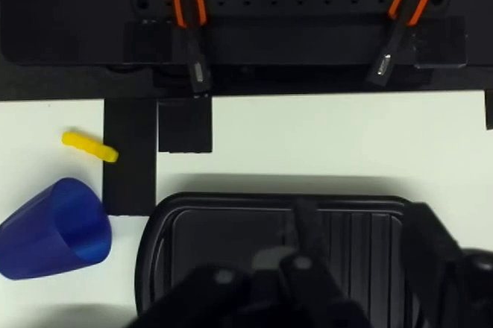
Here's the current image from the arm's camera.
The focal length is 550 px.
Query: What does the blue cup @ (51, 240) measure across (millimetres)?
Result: 68 millimetres
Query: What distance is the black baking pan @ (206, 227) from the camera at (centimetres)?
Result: 48.7 centimetres
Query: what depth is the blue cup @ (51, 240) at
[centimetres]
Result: 44.1 centimetres
